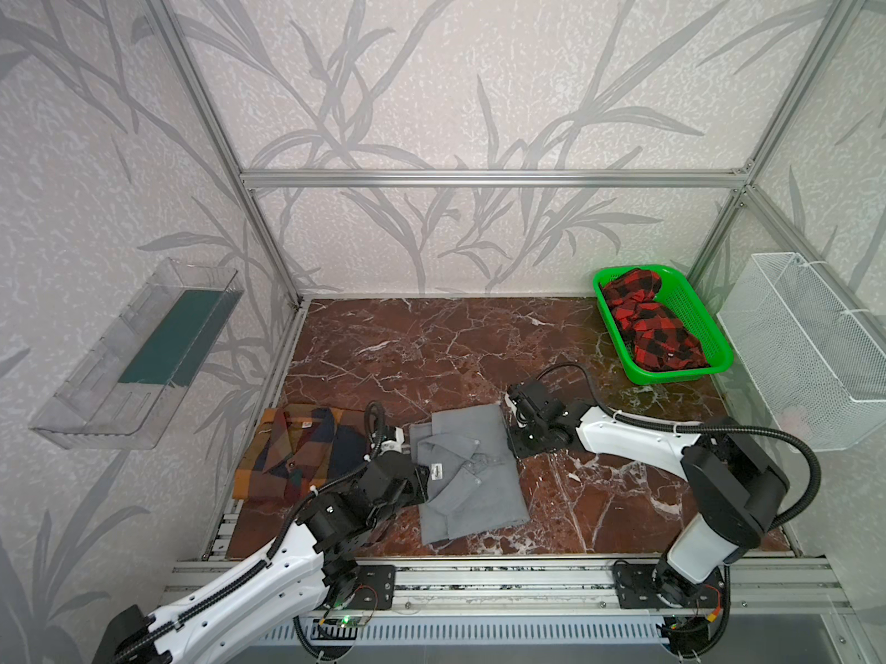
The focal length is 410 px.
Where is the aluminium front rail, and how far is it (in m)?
(422, 587), 0.767 m
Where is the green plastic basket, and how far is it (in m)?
(675, 294), 1.182 m
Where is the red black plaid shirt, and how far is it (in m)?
(657, 340), 1.062 m
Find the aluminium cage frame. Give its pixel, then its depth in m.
(252, 180), 0.962 m
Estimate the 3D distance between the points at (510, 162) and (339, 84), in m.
0.401
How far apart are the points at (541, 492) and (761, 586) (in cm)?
43.6
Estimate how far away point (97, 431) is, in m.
0.622
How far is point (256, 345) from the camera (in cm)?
108.7
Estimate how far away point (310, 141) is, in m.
0.926
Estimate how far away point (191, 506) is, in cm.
83.3
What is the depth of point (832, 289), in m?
0.738
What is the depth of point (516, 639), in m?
0.711
